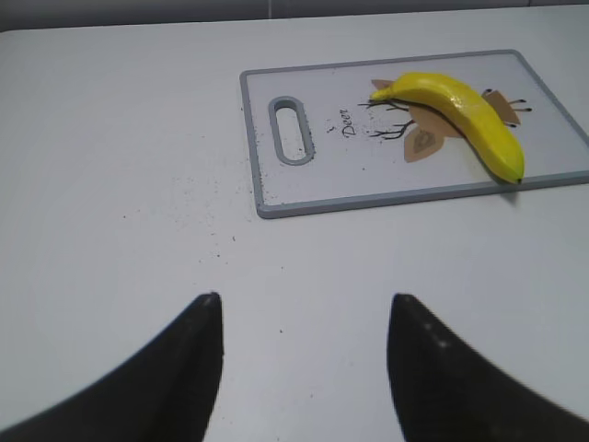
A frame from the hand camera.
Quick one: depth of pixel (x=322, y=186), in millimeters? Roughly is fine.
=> 446
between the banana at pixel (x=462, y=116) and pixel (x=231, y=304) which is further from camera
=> banana at pixel (x=462, y=116)
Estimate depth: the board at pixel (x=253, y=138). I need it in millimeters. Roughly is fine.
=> 486
